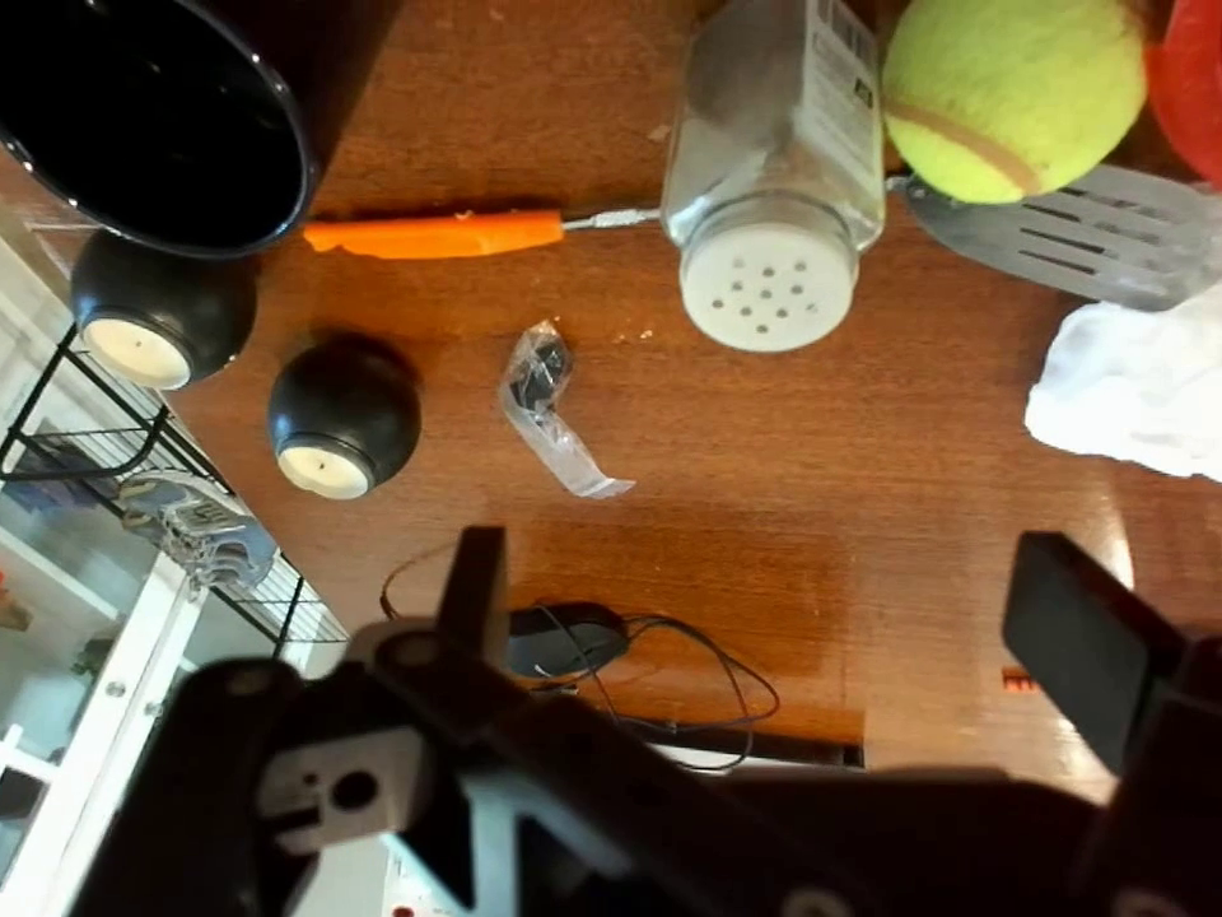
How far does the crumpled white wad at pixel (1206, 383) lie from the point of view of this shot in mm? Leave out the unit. 330
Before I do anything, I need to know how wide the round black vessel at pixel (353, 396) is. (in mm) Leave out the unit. 65
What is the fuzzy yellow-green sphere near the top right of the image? A tennis ball.
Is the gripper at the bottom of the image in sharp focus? No, it is blurred.
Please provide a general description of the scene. A robotic or hand-held gripper is positioned above a brown wooden surface on which assorted household items are scattered, including a shaker with a perforated white lid, a slotted utensil and two dark rounded objects with pale ends. A computer mouse with a cable lies near the gripper. A black wire rack and a bright area with white frames are visible on the left.
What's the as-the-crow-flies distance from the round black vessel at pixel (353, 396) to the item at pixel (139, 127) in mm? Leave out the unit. 168
